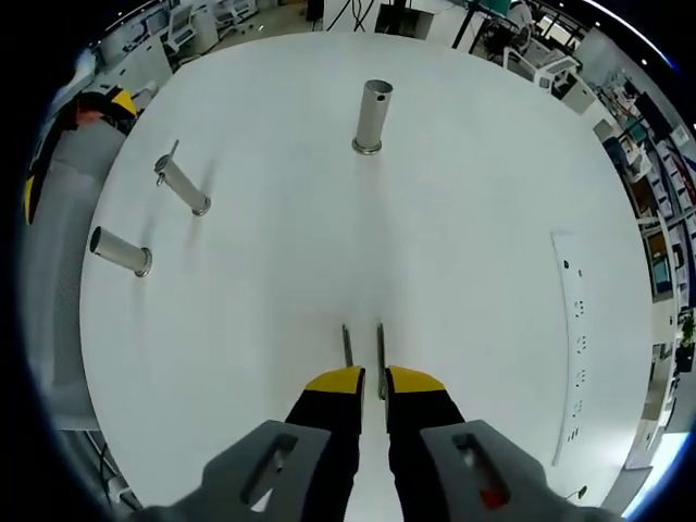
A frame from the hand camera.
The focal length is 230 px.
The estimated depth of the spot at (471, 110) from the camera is 228 mm.
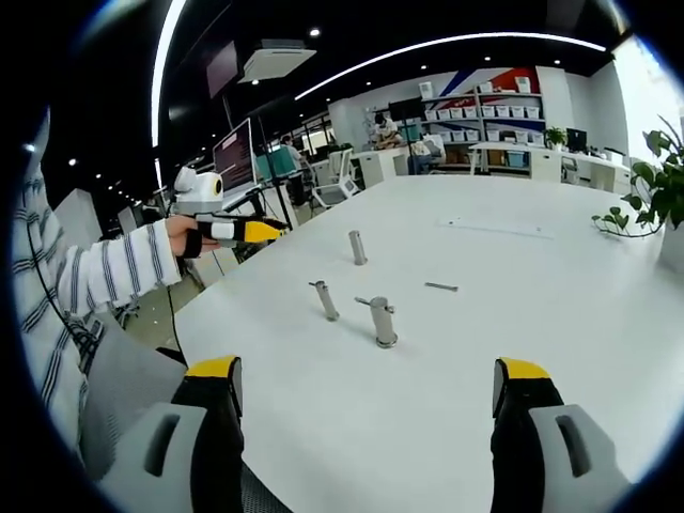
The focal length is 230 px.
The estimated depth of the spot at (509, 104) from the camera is 3078 mm.
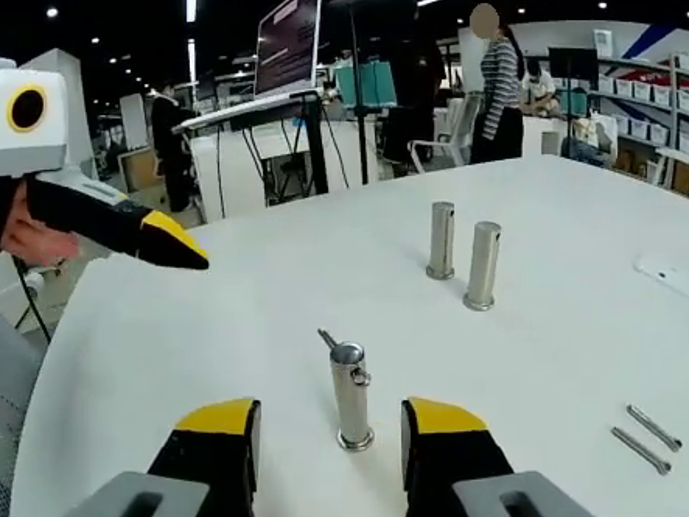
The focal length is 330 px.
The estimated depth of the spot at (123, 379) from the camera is 191 mm.
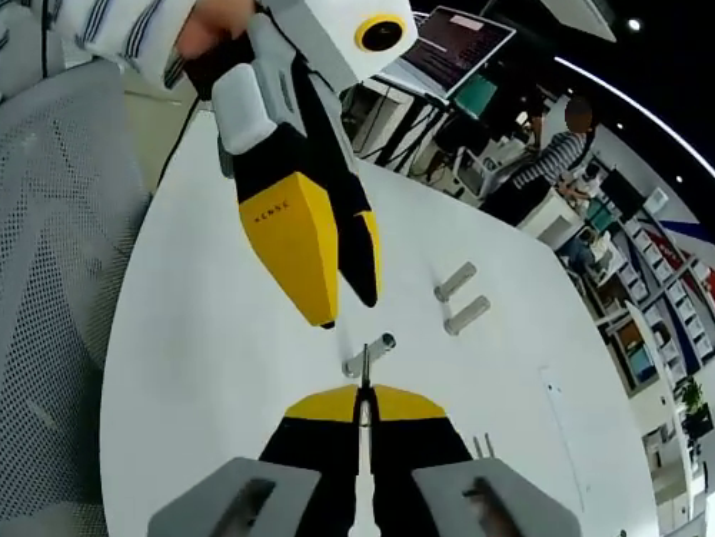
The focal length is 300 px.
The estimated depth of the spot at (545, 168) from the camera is 1618 mm.
